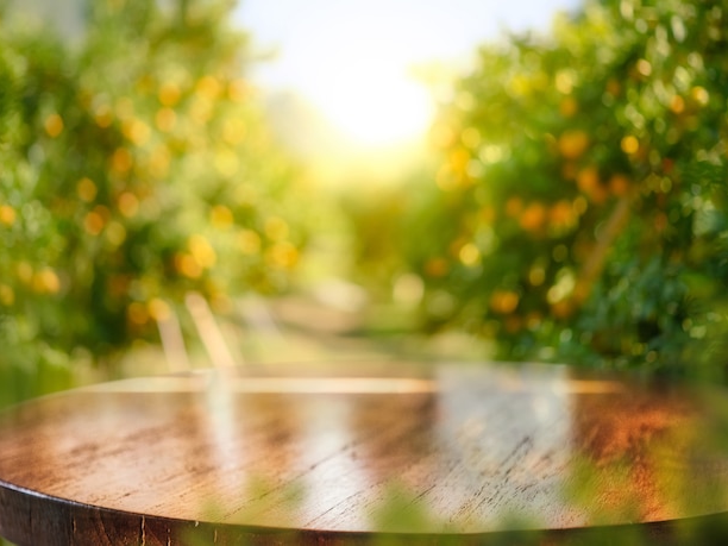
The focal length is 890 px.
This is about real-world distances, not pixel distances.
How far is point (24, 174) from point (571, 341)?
164cm

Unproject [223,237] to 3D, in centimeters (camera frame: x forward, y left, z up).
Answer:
(384, 61, 15)

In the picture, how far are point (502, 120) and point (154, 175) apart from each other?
154 centimetres

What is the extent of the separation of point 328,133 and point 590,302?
12.1m

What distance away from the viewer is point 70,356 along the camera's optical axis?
11.1 feet

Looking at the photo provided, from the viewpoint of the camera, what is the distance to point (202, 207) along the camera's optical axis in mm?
4063

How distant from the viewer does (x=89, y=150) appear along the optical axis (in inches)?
141

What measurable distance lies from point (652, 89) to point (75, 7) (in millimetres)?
3978

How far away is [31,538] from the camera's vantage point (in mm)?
892

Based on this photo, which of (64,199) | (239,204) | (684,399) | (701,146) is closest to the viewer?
(684,399)

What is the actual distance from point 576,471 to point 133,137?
9.32 feet

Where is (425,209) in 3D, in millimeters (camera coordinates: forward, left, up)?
(3568, -246, 253)

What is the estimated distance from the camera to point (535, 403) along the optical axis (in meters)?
1.44

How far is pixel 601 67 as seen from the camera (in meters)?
2.39

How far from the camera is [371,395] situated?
1.59m

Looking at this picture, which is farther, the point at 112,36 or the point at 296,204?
the point at 296,204

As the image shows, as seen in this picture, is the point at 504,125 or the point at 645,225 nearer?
the point at 645,225

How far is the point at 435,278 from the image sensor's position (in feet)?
12.7

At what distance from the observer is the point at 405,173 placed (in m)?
7.93

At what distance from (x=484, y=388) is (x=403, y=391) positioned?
0.15 m

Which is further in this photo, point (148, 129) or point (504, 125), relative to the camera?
point (148, 129)

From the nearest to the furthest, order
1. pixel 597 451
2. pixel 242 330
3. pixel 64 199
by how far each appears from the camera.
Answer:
pixel 597 451
pixel 64 199
pixel 242 330

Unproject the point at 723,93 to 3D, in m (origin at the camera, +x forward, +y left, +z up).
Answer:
(1.84, -0.74, 0.37)
